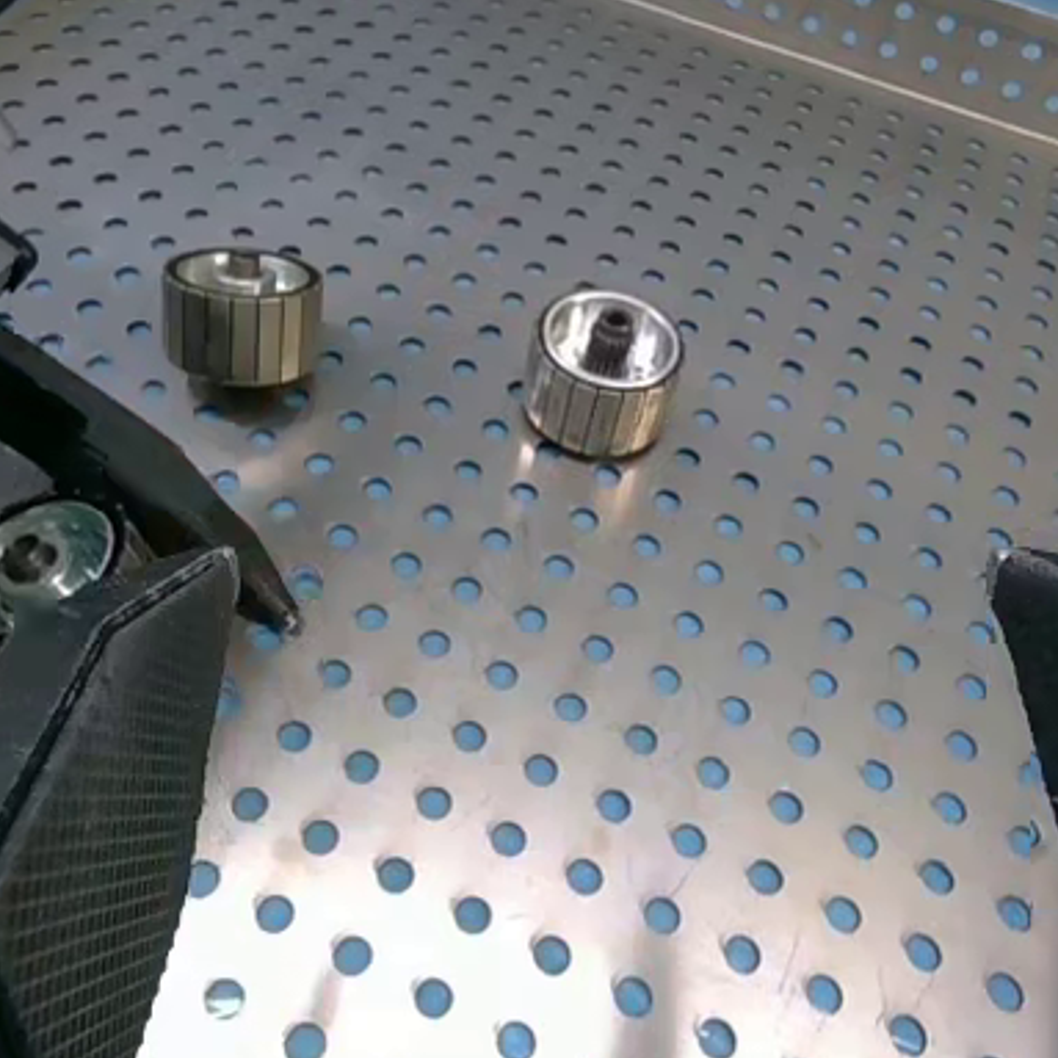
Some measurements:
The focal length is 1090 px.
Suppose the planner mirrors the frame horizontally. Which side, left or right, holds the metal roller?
right
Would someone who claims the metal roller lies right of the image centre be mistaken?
yes
